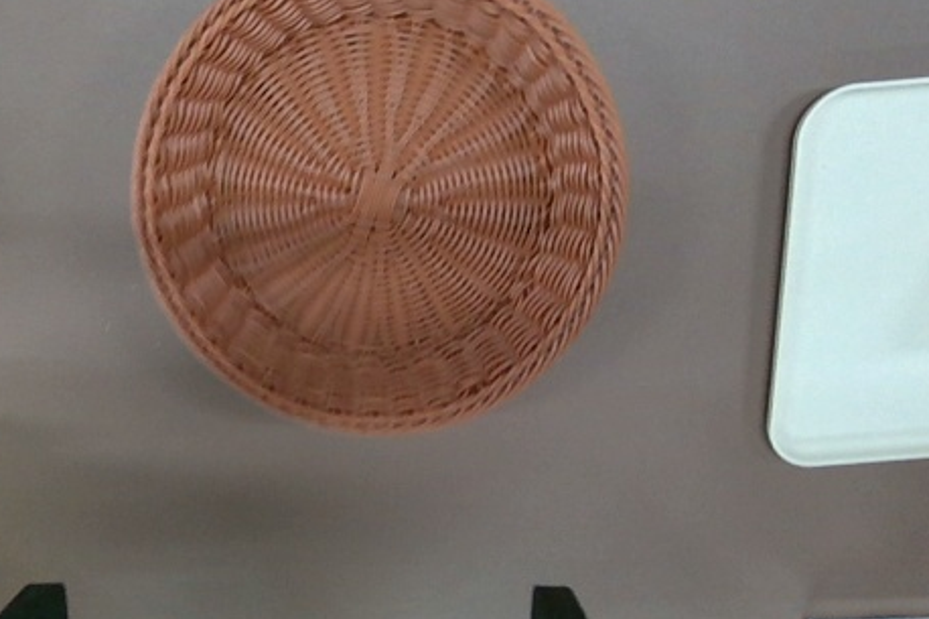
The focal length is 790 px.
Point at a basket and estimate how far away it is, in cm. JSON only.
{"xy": [380, 183], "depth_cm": 50.4}
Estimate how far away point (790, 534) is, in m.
0.60
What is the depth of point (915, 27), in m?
0.48
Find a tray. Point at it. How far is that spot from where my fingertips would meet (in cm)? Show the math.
Where the fingertips would meet: at (306, 597), depth: about 16.3 cm
Tray: at (897, 254), depth: about 52.6 cm
Ahead = object depth - fingertip depth = 52.6 - 16.3 = 36.3 cm
Right of the fingertips: about 37.1 cm
Down from the fingertips: about -11.3 cm
Distance = sqrt(ahead^2 + right^2 + down^2) = sqrt(36.3^2 + 37.1^2 + (-11.3)^2) = 53.1 cm
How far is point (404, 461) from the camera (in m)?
0.59
